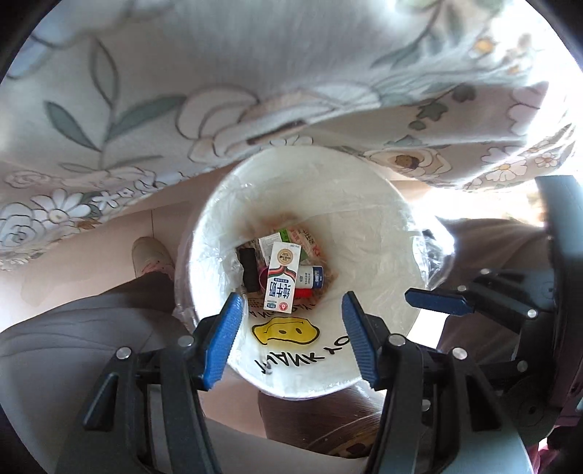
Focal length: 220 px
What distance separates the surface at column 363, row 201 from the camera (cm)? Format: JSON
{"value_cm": 25.6}

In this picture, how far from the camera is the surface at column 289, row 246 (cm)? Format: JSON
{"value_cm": 38.4}

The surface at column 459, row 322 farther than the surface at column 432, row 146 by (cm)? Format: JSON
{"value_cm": 8.0}

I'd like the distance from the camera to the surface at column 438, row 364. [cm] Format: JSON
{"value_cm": 6.3}

